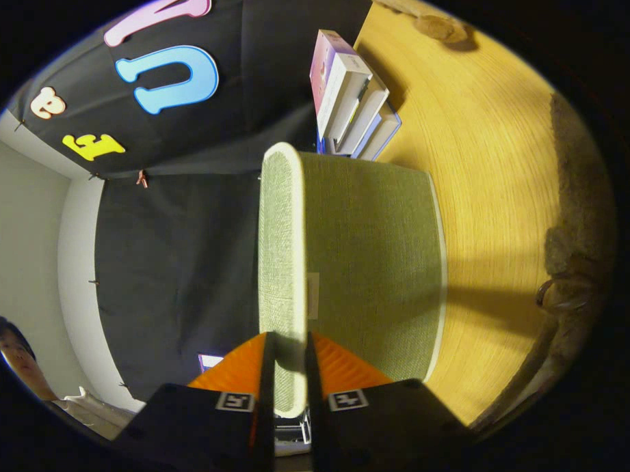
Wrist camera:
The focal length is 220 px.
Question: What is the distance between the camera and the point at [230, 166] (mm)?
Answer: About 1086 millimeters.

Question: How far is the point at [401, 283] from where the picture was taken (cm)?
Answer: About 17.7 centimeters.

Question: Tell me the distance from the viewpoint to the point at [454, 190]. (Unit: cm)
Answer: About 18.6 centimeters.

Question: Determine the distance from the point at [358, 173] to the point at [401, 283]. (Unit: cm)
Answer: About 11.2 centimeters.

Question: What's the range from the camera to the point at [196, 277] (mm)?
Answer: About 999 millimeters.

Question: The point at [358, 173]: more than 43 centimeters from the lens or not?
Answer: No.

